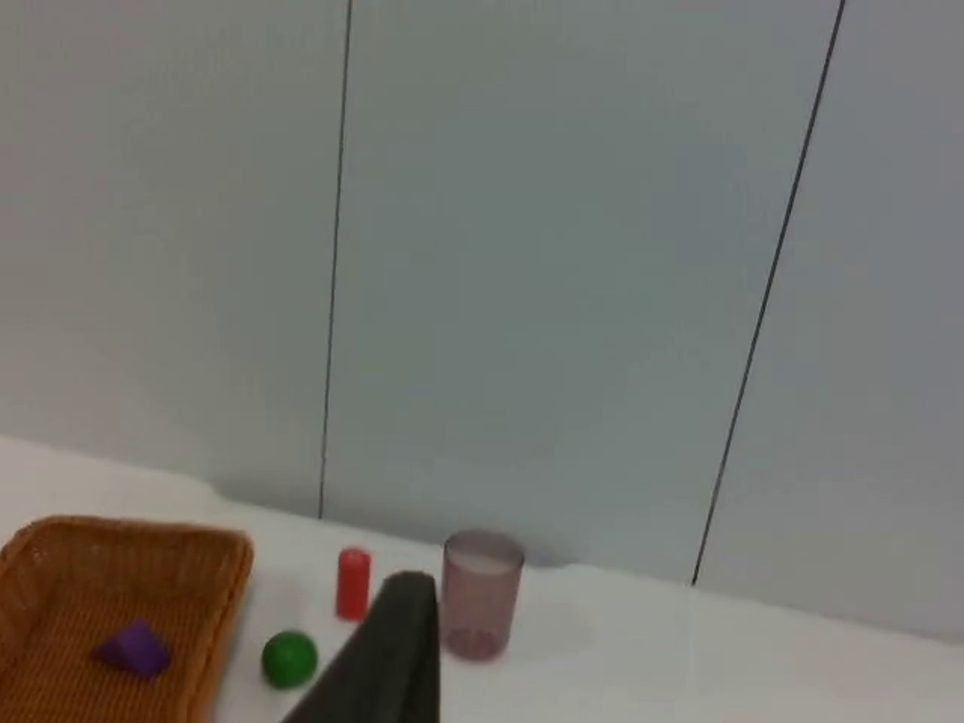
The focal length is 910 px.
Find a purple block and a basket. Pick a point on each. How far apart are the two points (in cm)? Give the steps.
Purple block: pixel (134, 648), depth ≈ 70.7 cm
Basket: pixel (91, 547), depth ≈ 79.5 cm
Difference across the image ≈ 9.4 cm
Depth difference = 79.5 - 70.7 = 8.8 cm
Straight-line distance = √(difference across the image² + depth difference²) = √(9.4² + 8.8²) = 12.9 cm
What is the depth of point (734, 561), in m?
0.932
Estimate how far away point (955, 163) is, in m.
0.737
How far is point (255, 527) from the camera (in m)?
0.954
